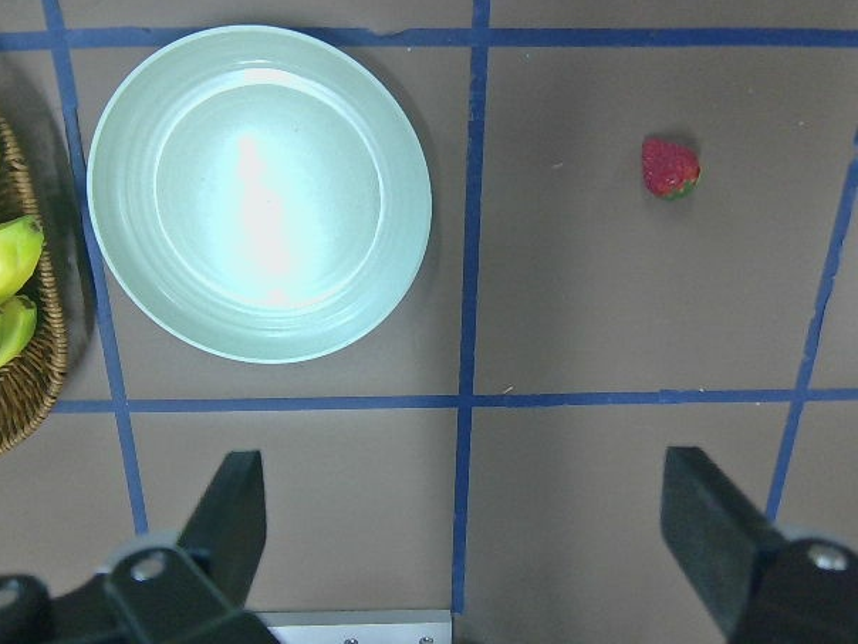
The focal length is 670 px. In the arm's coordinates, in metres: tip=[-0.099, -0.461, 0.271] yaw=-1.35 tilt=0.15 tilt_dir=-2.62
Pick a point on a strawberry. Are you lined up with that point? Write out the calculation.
Strawberry: pixel (669, 168)
Going straight down, the gripper lands at: (423, 219)
Error right in the picture ~ 0.144 m
Error up in the picture ~ 0.028 m
Picture right, in the arm's axes = (cos(yaw), sin(yaw)) = (cos(-1.35), sin(-1.35)) = (0.219, -0.976)
Picture up, in the arm's axes = (-sin(yaw), cos(yaw)) = (0.976, 0.219)
Move = error right * picture right + error up * picture up = 0.144 * (0.219, -0.976) + 0.028 * (0.976, 0.219) = (0.059, -0.134) m
Goal = tip + move = (-0.099, -0.461) + (0.059, -0.134) = (-0.040, -0.595) m
Length of the move = sqrt(0.059**2 + (-0.134)**2) = 0.146 m
Lined up (within 0.02 m)? 0.146 >= 0.02, so no
